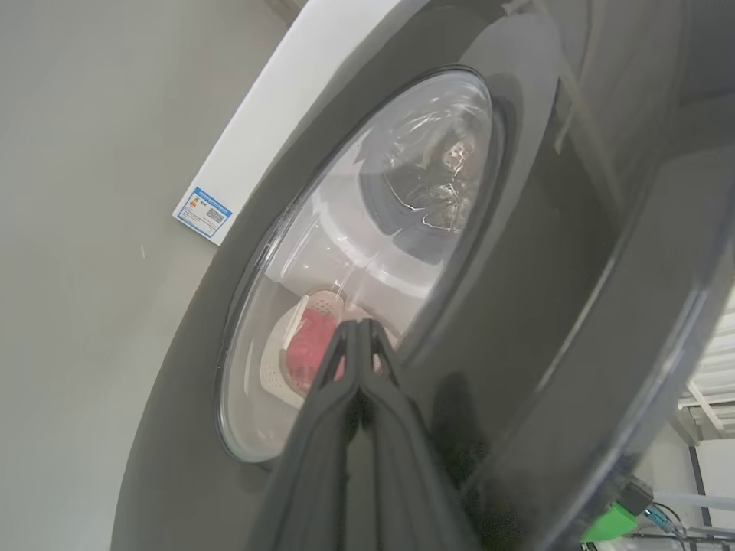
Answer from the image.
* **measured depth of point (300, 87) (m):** 0.44
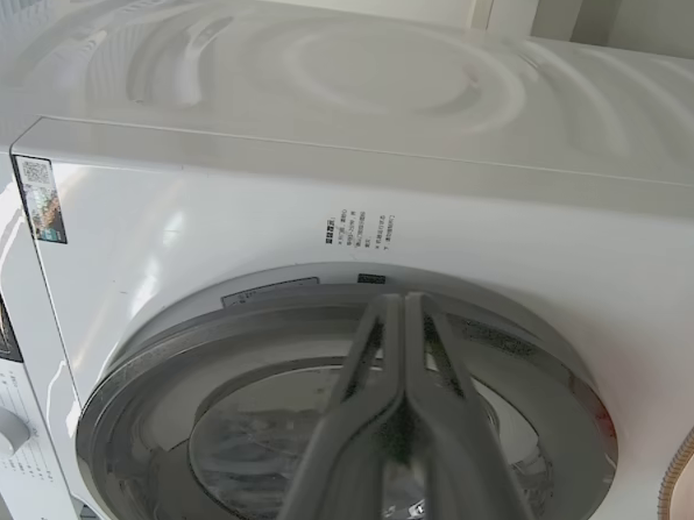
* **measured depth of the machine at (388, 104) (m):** 0.52
